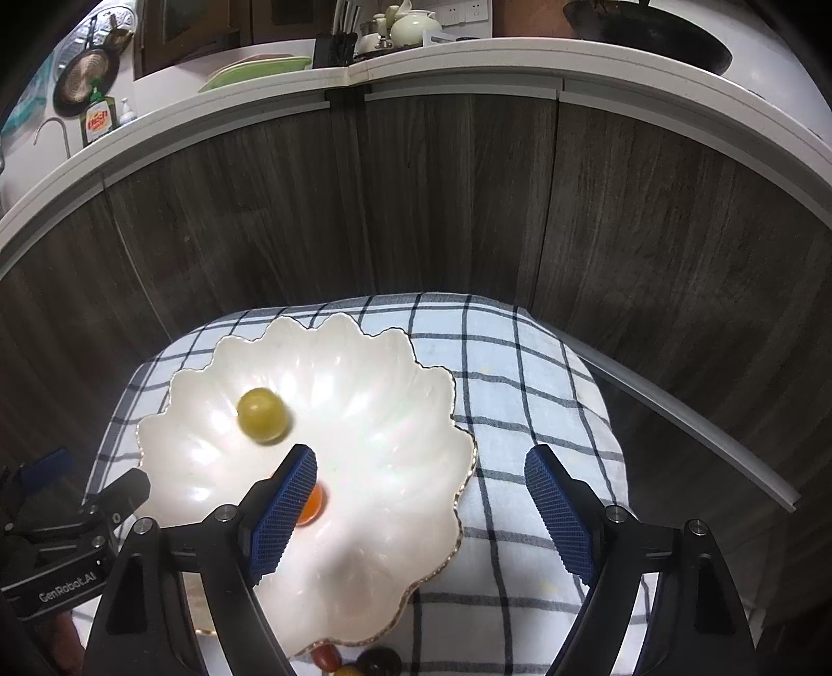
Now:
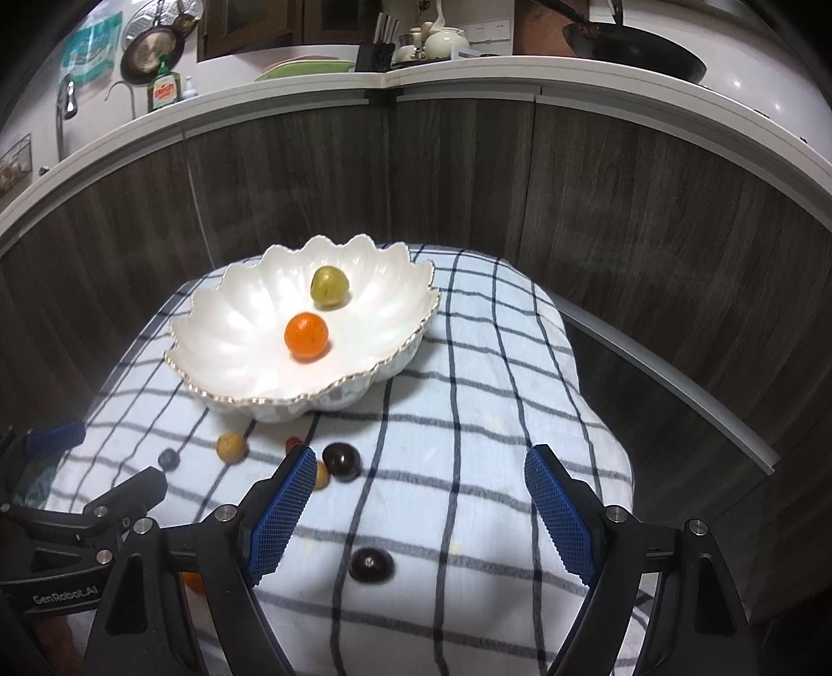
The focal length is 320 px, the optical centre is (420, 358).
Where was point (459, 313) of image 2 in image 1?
[484, 416]
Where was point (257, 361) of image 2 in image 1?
hidden
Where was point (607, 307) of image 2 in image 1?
[643, 359]
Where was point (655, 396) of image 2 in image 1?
[687, 448]
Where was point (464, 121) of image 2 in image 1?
[457, 123]
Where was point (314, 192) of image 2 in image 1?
[273, 224]
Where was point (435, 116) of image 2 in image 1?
[418, 116]
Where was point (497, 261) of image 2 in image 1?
[515, 313]
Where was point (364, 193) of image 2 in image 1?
[334, 216]
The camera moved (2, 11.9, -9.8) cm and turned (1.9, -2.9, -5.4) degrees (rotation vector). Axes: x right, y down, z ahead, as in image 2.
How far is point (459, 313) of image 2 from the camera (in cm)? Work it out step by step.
Match in image 1: (484, 416)
Lens distortion: small
With the camera's turn undone = (484, 416) rotated by (-1.9, 2.9, 5.4) degrees = (495, 434)
Parallax in y = 434 − 313 = 121 px
Pixels from centre = 434 − 358 = 76 px
Depth = (focal length × move down − pixels from centre × move ahead) / parallax = (320 × 11.9 − 76 × (-9.8)) / 121 = (3808 − (-744.8)) / 121 = 4552.8 / 121 = 37.6 cm
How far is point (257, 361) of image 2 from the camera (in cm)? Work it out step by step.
Match in image 1: hidden, so can't triangulate
Depth ≈ 30.8 cm
